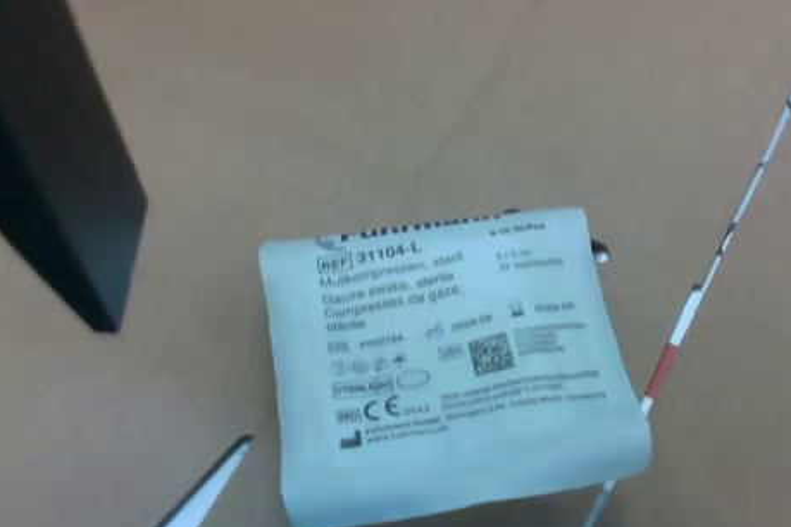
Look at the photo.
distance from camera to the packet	21 cm
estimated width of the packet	7 cm
